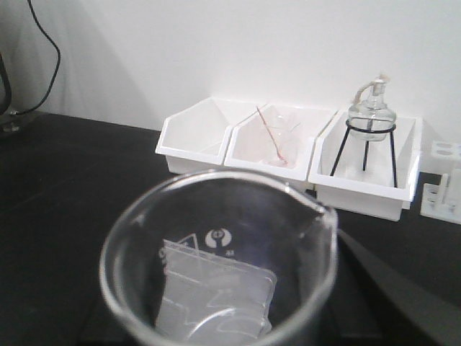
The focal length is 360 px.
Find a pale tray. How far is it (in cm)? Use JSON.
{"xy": [217, 295], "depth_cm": 12.4}
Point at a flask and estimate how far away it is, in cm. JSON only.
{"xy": [371, 111], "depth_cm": 59.7}
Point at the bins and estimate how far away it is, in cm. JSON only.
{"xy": [288, 154], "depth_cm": 74.7}
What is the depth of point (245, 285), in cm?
12.1
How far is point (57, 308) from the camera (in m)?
0.43
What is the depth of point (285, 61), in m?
0.76
